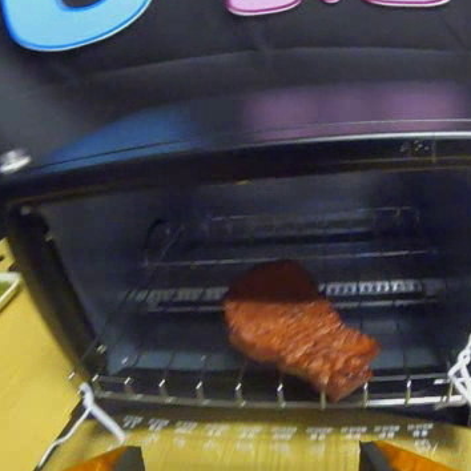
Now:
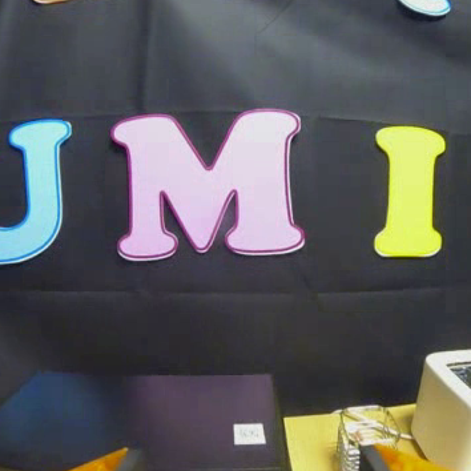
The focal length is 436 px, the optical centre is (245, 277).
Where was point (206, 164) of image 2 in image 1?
out of view
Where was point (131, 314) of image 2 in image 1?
[254, 84]
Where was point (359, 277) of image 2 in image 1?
out of view
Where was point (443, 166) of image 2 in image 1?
out of view
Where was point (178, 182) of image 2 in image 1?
out of view
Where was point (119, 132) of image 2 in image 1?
out of view
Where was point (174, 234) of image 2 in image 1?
out of view
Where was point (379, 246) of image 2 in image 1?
out of view
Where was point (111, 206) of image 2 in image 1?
out of view
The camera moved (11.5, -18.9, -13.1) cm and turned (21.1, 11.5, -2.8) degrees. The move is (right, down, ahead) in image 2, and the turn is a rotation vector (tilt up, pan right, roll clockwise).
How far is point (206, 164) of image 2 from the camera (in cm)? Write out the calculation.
Match in image 1: out of view, so can't triangulate
Depth ≈ 81.8 cm
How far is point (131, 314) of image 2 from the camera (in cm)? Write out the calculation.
Match in image 1: (254, 84)
Lens distortion: too large to triangulate
Depth ≈ 84.4 cm
